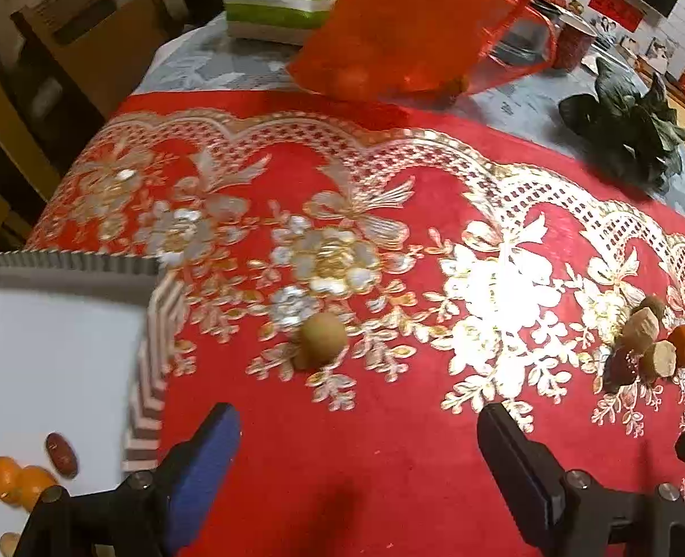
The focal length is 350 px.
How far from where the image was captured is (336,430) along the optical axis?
0.168m

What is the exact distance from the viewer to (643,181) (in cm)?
27.5

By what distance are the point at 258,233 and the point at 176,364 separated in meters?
0.096

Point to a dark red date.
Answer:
[62, 456]

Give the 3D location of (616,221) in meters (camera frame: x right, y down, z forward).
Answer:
(0.250, -0.060, 0.246)

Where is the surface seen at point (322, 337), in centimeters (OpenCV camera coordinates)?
(-1.0, 2.9, 17.1)

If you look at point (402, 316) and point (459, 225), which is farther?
point (459, 225)

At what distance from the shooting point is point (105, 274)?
0.181m

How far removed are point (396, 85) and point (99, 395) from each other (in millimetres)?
325

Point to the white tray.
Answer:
[50,339]

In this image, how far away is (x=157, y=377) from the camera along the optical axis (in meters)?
0.160

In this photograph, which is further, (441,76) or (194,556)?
(441,76)

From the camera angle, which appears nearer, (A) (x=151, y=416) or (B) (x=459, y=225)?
(A) (x=151, y=416)

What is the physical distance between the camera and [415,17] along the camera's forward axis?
0.203 metres

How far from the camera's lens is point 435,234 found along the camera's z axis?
223 millimetres

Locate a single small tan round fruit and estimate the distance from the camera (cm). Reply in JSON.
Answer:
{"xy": [322, 340], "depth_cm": 17.1}

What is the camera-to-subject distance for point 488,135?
0.277 meters

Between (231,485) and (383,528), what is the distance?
83 mm

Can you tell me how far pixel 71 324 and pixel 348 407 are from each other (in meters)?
0.194

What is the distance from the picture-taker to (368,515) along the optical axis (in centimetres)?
14.7
